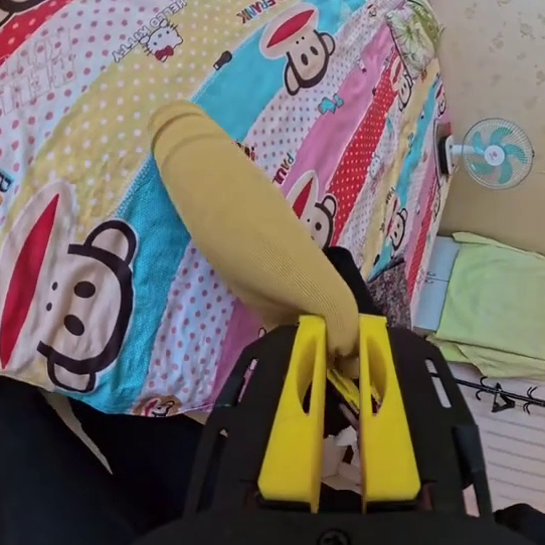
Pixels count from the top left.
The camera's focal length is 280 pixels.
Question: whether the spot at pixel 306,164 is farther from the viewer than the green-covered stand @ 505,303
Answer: No

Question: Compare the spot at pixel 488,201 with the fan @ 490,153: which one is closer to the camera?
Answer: That's the fan @ 490,153.

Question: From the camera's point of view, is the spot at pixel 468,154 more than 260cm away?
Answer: No

